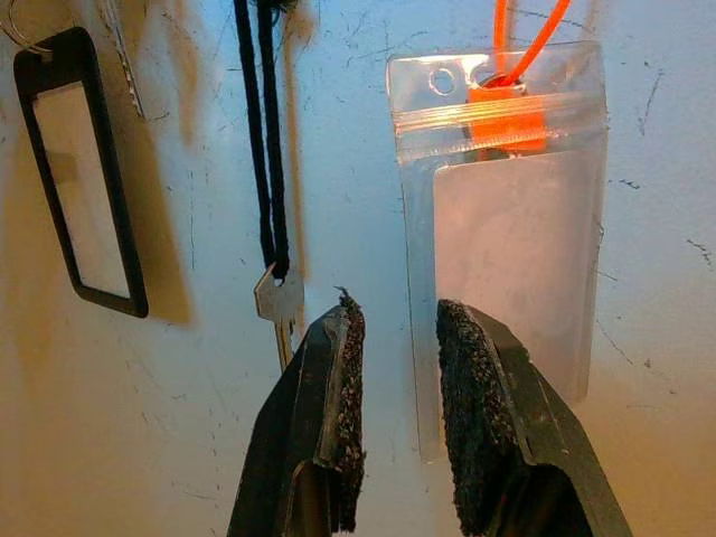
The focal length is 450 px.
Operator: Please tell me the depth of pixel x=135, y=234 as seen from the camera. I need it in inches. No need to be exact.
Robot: around 7 inches
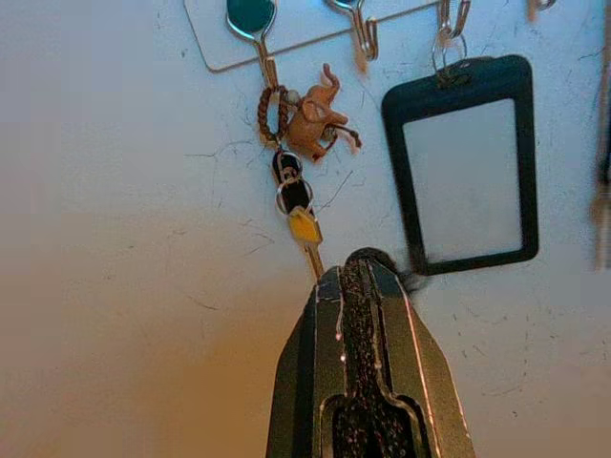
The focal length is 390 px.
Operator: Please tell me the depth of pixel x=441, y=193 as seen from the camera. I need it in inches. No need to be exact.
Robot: around 7 inches
